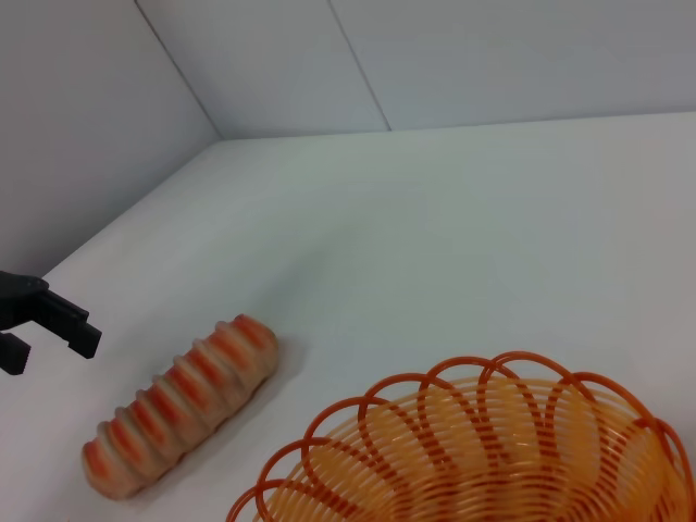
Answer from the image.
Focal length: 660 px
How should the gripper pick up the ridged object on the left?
Gently, across its narrow middle.
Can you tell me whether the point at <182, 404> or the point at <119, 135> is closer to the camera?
point at <182, 404>
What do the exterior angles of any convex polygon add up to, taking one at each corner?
They always add up to 360 degrees.
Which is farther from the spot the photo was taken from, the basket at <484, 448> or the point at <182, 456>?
point at <182, 456>
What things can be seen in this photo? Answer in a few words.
A basket, a ridged sausage-like object, black gripper parts, a white surface and pale walls.
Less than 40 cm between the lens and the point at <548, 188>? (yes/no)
No
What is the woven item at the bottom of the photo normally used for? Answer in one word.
Holding
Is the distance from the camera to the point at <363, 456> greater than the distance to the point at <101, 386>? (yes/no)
No
